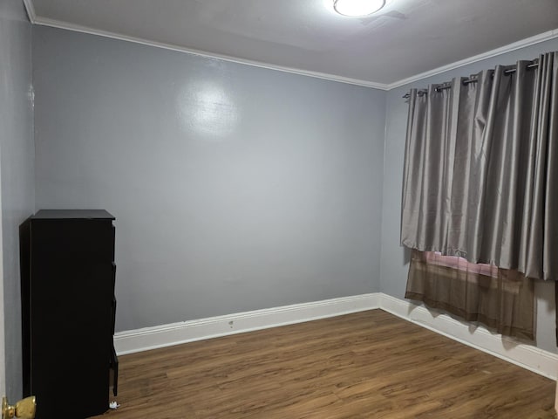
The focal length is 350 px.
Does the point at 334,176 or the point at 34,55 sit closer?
the point at 34,55

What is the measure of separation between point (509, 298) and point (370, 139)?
2053mm

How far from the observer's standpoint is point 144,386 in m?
2.39

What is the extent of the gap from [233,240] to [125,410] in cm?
155

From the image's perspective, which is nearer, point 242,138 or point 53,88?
point 53,88

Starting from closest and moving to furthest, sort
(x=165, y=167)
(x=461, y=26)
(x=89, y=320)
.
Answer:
(x=89, y=320), (x=461, y=26), (x=165, y=167)

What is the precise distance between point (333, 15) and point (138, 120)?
5.49 feet

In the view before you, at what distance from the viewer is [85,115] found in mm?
2666

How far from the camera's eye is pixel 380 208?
13.4ft

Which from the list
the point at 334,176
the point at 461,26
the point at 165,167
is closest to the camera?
the point at 461,26

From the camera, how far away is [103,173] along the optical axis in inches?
108

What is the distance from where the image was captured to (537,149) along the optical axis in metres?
2.52

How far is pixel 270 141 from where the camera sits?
133 inches

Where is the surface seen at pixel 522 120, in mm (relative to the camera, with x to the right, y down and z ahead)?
(1822, -668, 2635)

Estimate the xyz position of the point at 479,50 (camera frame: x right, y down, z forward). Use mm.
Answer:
(1640, -1298, 2875)

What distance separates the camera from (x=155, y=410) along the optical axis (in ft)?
7.01

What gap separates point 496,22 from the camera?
2377 mm

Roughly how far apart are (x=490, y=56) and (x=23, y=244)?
12.0 feet

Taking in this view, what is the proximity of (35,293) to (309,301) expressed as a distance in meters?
2.46

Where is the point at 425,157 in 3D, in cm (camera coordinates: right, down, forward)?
(138, -49, 332)

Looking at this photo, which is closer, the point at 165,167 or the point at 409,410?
the point at 409,410

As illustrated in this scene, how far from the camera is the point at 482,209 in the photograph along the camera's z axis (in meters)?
2.83

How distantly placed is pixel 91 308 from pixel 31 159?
44.5 inches
